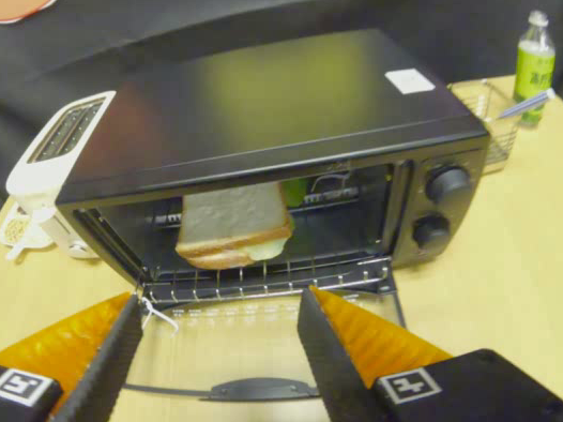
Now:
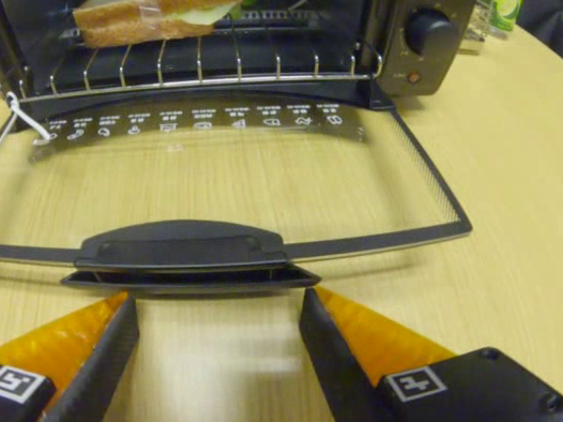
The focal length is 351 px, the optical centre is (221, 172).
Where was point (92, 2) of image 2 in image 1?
[186, 238]
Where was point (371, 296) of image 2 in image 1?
hidden
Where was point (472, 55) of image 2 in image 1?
[497, 172]
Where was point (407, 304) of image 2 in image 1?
hidden
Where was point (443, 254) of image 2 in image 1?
hidden
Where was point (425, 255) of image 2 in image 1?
hidden
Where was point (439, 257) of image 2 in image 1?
hidden
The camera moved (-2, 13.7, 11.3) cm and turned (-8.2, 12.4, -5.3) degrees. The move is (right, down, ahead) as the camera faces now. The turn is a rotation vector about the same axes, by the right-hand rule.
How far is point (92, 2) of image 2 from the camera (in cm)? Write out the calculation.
Match in image 1: (186, 238)
Lens distortion: too large to triangulate
Estimated depth: about 19.1 cm
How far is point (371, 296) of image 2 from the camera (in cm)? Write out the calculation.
Match in image 1: hidden, so can't triangulate
Estimated depth: about 15.3 cm
